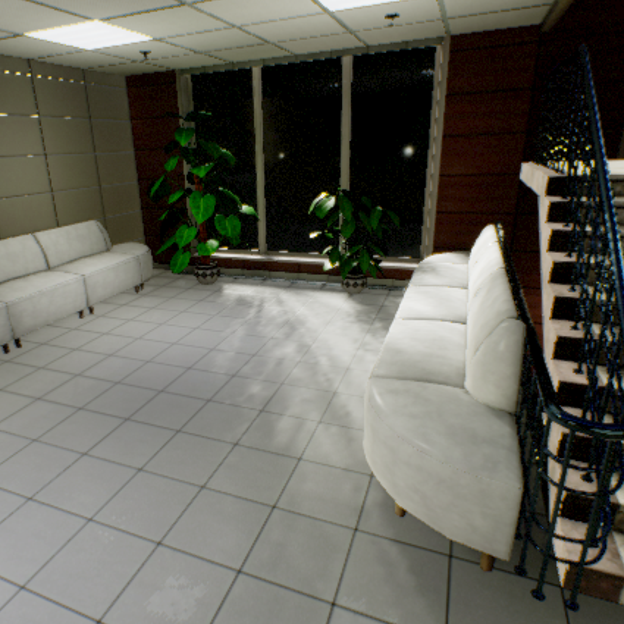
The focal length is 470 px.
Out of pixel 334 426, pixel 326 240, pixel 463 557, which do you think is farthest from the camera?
pixel 326 240

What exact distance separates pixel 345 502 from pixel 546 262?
237 cm

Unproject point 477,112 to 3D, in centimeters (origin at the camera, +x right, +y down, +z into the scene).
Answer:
(207, -256, 636)

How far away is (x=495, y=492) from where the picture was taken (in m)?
2.33

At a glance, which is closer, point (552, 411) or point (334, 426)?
point (552, 411)

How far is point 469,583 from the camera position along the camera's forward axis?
246 cm

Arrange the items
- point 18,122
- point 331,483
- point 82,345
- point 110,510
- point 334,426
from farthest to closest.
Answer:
point 18,122 > point 82,345 > point 334,426 > point 331,483 > point 110,510

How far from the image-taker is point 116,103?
24.1 feet

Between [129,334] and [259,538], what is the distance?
3.58 metres

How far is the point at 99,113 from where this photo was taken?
6995mm

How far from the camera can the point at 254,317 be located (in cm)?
604

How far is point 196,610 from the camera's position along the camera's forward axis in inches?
86.9

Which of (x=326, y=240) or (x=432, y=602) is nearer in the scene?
(x=432, y=602)

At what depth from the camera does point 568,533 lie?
8.44 ft

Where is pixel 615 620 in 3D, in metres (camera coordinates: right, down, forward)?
(1.35, 1.39, 2.33)

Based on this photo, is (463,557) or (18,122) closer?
(463,557)

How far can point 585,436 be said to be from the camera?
2778 mm

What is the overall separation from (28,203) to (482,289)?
566 cm

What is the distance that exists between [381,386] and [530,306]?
183 inches

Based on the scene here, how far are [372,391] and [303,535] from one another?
96 cm

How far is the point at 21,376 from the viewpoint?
173 inches

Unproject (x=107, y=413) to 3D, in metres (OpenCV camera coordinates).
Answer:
(-1.75, 0.87, 3.81)

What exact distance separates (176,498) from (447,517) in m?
1.59
